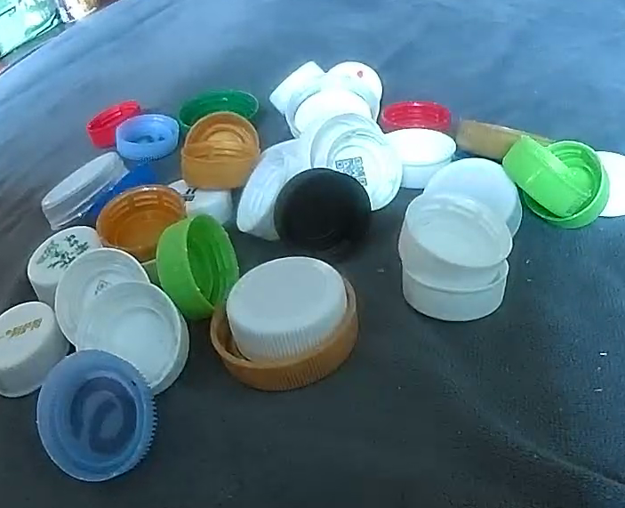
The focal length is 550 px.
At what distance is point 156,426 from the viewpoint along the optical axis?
0.424 feet

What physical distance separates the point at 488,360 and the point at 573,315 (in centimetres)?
3.1

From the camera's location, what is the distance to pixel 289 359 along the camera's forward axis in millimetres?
130

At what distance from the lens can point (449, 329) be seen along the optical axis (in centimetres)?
14.1

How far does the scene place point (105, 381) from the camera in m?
0.124

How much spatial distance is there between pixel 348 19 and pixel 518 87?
17.7 cm

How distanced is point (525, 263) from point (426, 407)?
0.062m

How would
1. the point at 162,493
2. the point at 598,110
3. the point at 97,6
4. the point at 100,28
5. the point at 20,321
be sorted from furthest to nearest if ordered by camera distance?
the point at 97,6
the point at 100,28
the point at 598,110
the point at 20,321
the point at 162,493

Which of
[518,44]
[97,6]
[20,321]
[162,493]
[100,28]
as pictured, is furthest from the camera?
[97,6]

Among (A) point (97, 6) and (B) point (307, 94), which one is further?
(A) point (97, 6)

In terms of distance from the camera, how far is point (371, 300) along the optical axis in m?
0.154

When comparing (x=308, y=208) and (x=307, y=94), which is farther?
(x=307, y=94)

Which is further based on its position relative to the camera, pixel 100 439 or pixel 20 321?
pixel 20 321

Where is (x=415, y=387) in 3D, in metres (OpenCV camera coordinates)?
(0.025, 0.032, 0.128)

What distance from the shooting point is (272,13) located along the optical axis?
43.9cm

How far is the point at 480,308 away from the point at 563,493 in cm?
5.7

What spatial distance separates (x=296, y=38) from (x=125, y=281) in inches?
10.99

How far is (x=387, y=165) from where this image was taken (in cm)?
18.9

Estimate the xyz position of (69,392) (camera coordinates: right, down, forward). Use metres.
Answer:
(-0.062, 0.031, 0.124)

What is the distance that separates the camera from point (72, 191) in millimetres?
203

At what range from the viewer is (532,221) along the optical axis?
17.4 centimetres

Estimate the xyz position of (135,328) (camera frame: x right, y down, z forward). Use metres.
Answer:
(-0.046, 0.017, 0.135)

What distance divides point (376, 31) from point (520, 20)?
0.382ft
